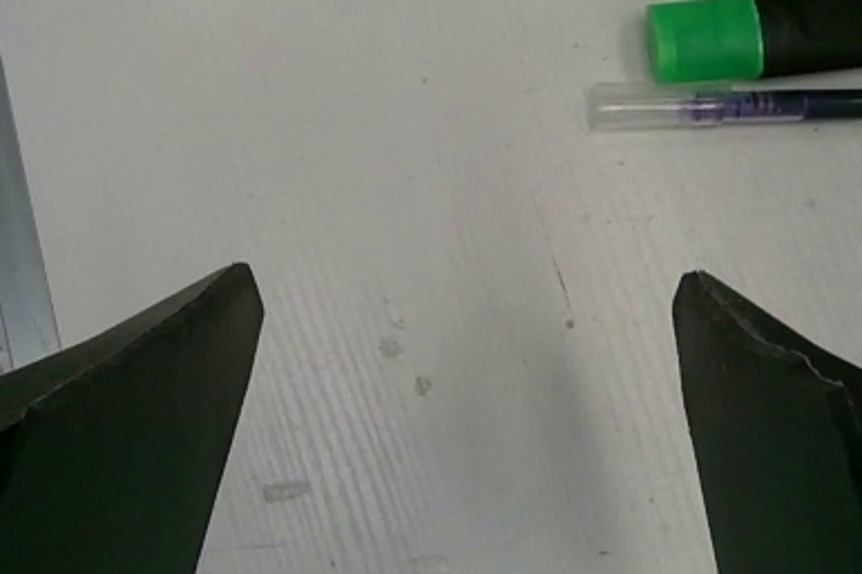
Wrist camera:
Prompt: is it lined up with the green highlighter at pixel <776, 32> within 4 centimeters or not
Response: No

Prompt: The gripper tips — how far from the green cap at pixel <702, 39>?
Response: The straight-line distance between the gripper tips and the green cap at pixel <702, 39> is 14.9 centimeters.

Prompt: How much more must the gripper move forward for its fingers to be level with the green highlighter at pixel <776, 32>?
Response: Moving straight along its axis, the tool tip reaches the level of the green highlighter at pixel <776, 32> after 12.5 centimeters.

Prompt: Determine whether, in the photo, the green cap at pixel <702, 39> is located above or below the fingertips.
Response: In the photo, the green cap at pixel <702, 39> is above the fingertips.

